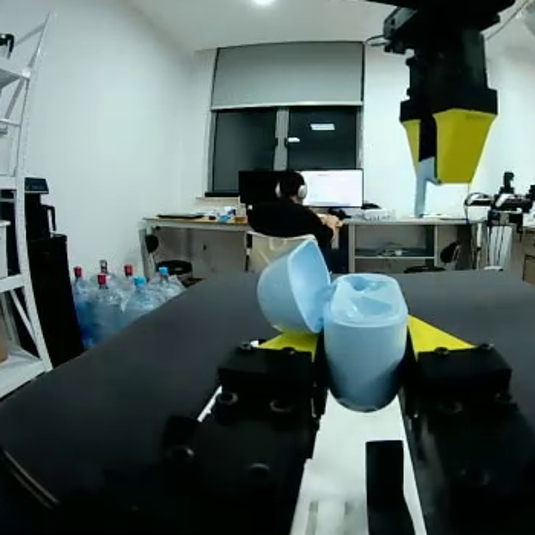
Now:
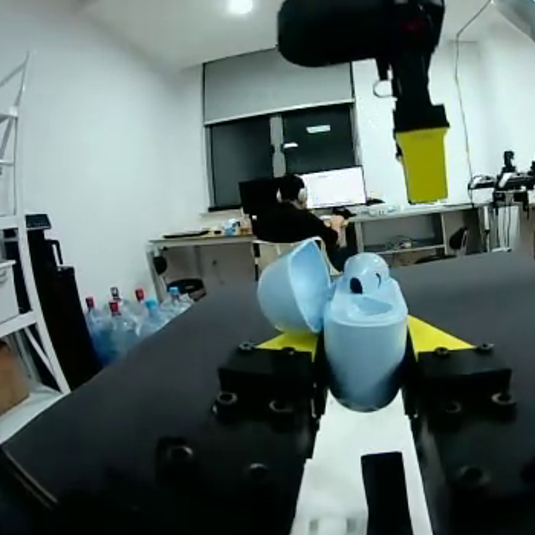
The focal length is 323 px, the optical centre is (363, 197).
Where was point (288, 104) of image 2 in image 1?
[296, 99]
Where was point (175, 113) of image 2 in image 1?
[183, 94]
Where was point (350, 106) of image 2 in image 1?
[358, 108]
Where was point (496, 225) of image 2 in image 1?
[487, 243]
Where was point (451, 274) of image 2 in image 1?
[441, 286]
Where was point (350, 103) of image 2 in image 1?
[358, 105]
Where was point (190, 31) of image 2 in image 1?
[209, 15]
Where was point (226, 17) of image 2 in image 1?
[248, 6]
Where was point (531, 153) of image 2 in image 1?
[531, 177]
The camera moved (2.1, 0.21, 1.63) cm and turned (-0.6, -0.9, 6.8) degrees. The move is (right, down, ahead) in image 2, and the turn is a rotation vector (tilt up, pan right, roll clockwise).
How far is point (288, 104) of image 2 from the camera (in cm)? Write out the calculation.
Same point in image 1: (296, 99)
Lens distortion: small
Without the rotation = (296, 99) rotated by (0.6, 0.9, -6.8) degrees = (290, 104)
Shift in x = 290 − 288 = 2 px, too small to triangulate
Estimated depth ≈ 292.6 cm
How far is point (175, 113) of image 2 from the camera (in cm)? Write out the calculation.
Same point in image 1: (183, 94)
Lens distortion: too large to triangulate
Estimated depth ≈ 278.3 cm
